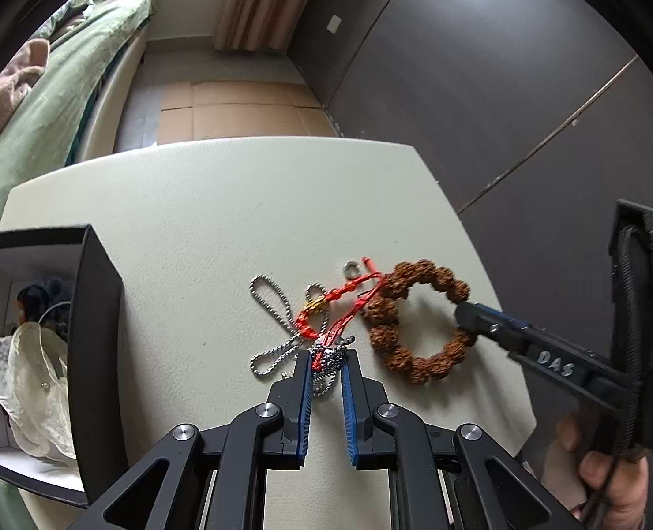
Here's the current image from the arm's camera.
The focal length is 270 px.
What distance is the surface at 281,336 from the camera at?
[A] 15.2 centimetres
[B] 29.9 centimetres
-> A
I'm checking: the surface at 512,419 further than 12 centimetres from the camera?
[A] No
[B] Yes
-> B
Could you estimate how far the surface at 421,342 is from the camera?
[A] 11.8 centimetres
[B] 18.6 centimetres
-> B
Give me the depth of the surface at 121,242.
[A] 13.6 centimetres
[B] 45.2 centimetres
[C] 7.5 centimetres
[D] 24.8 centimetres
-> A
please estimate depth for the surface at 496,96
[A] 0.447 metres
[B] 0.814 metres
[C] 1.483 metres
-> A
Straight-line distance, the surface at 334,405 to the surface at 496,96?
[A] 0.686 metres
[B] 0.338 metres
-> A
